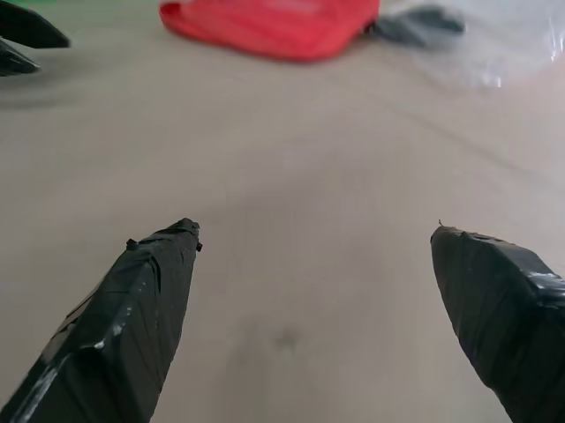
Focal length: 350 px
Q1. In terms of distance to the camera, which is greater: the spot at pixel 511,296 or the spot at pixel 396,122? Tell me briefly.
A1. That's the spot at pixel 396,122.

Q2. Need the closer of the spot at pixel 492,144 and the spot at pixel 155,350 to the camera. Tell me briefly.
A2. That's the spot at pixel 155,350.

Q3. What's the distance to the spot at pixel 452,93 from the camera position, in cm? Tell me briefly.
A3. Somewhere near 31.5 centimetres.

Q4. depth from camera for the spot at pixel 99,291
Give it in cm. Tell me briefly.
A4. Looks like 6.3 centimetres.

